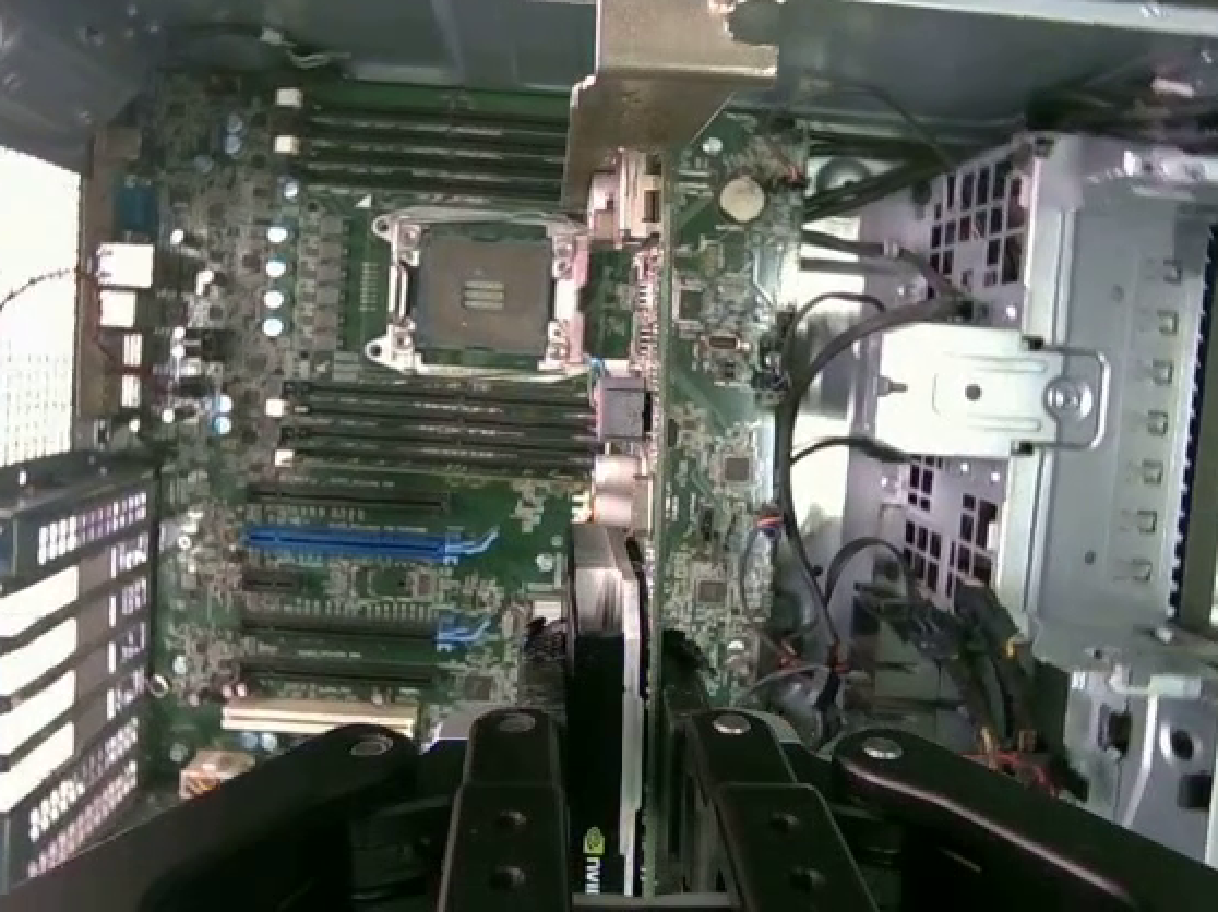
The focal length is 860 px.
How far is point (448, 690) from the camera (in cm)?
39.9
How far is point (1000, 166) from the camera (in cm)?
34.2
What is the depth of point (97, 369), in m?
0.365
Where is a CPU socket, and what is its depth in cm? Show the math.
Position in the image: (485, 280)
Edges: (388, 289), (580, 299)
Size in the image = √((580 - 388)² + (299 - 289)²) = 192 px
Physical size ≈ 8.6 cm
Distance from the camera = focal length × physical size / size in the image = 860 × 8.6 / 192 = 38.5 cm
